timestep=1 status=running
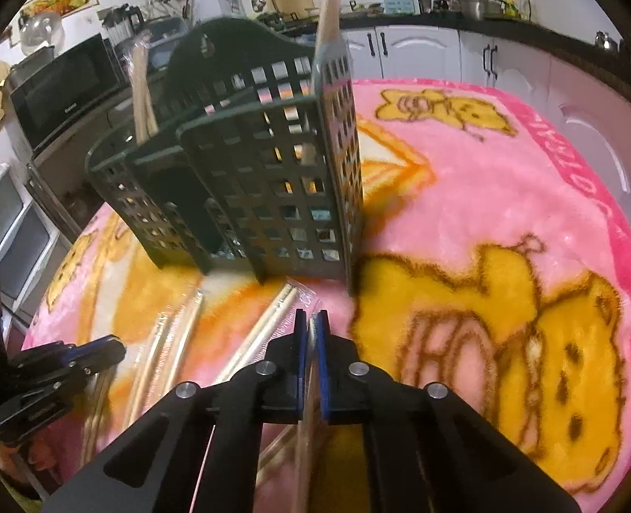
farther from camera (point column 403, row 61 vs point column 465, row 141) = Point column 403, row 61
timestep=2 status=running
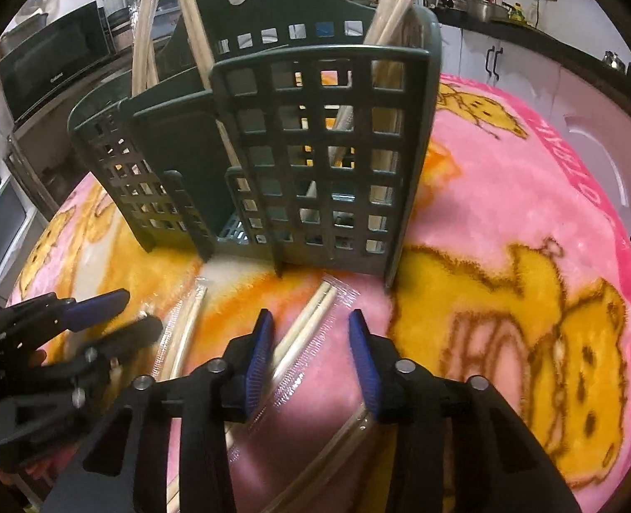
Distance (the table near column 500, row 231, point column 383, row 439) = 5.6 inches
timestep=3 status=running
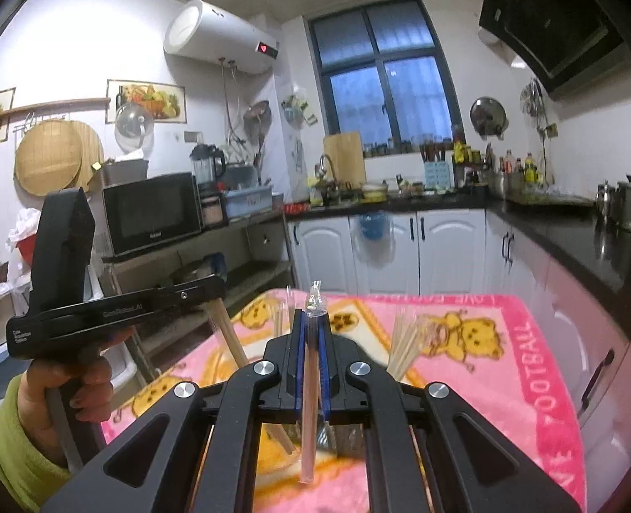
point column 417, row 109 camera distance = 67.3 inches
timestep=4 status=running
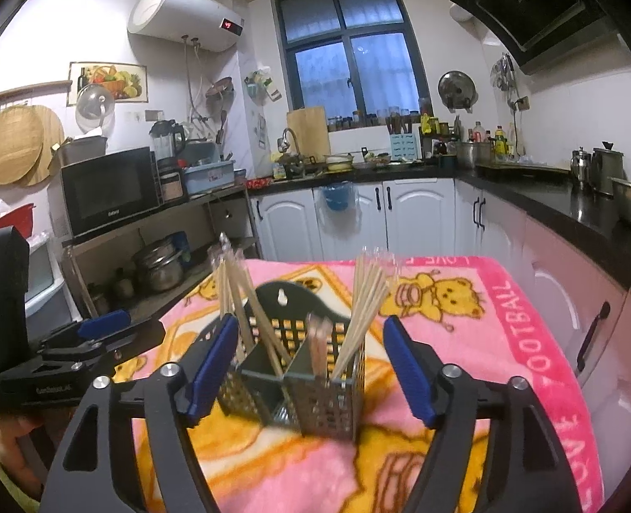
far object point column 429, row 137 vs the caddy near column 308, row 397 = Point column 429, row 137
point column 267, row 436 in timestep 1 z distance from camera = 4.0 inches
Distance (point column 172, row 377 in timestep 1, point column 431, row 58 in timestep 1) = 55.7 inches
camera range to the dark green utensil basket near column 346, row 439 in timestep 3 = 9.8 inches
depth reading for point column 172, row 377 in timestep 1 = 5.0 inches
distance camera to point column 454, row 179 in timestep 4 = 47.2 inches
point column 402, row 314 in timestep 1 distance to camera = 5.1 inches
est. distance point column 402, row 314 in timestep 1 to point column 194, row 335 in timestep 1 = 5.1 inches
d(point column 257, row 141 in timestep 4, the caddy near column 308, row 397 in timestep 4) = 78.5 inches
